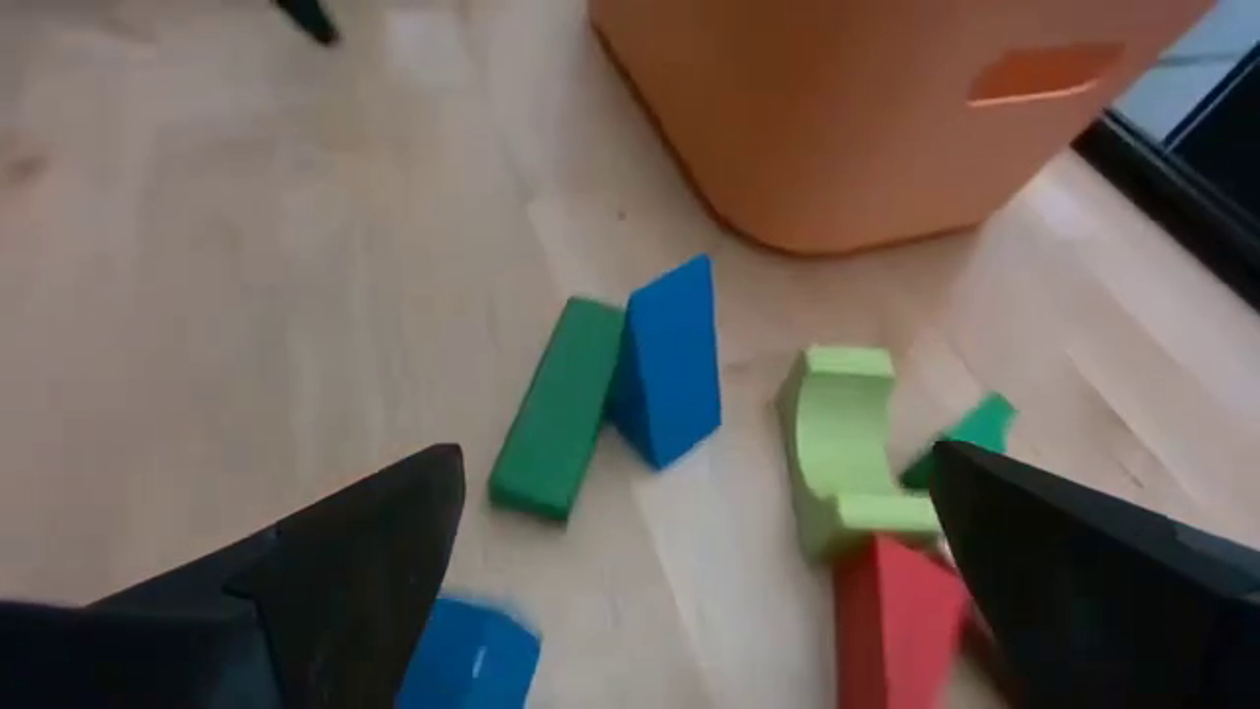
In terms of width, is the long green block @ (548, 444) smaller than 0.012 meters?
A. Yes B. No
B. No
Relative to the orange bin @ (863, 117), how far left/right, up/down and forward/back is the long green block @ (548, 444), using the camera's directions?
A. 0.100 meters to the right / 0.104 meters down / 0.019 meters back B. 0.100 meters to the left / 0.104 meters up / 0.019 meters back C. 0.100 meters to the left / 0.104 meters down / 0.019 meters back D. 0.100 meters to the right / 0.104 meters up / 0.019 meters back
C. 0.100 meters to the left / 0.104 meters down / 0.019 meters back
